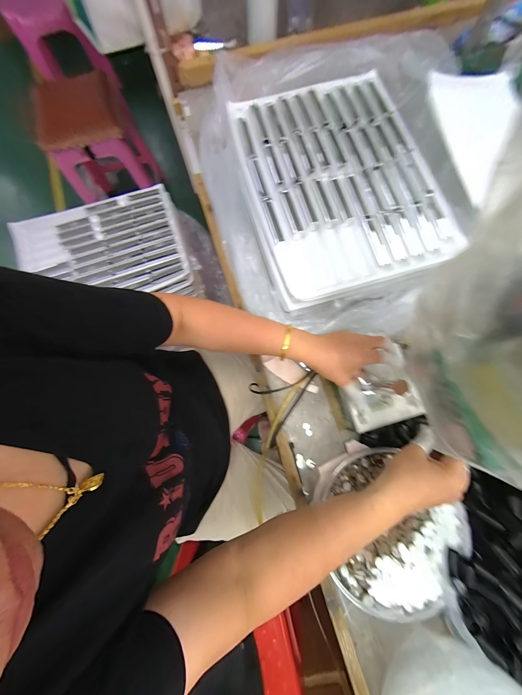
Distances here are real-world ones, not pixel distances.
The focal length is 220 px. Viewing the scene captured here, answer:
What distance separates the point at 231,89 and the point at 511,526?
0.912m

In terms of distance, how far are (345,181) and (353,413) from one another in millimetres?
408

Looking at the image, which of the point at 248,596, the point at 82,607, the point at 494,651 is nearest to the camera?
the point at 82,607

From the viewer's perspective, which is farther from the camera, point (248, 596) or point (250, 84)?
point (250, 84)

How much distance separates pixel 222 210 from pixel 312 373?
0.433 meters

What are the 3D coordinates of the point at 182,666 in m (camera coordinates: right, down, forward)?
(-0.067, 0.272, 0.188)

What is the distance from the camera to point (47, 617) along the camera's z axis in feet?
0.464

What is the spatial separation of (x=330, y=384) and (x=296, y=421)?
0.306 ft

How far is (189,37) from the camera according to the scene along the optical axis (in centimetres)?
54.6

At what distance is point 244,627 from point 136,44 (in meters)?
0.995

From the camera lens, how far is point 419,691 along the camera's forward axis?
0.915ft

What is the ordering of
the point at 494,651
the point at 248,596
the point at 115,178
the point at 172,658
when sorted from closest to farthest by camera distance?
the point at 172,658 → the point at 248,596 → the point at 494,651 → the point at 115,178

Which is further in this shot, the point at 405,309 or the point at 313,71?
the point at 313,71

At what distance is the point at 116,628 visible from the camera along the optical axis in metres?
0.171

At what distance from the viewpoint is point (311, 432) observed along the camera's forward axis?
408mm

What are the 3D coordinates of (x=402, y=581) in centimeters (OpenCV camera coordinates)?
(21.2, 35.2, 33.2)

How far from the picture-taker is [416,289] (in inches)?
13.94

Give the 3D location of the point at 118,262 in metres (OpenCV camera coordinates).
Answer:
(-0.379, -0.225, 0.587)

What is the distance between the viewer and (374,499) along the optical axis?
26.6 centimetres

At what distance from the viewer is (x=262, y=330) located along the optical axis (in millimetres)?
324

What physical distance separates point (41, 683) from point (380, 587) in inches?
16.07

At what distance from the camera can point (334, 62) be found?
43.8 centimetres

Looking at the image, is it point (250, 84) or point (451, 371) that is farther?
point (250, 84)
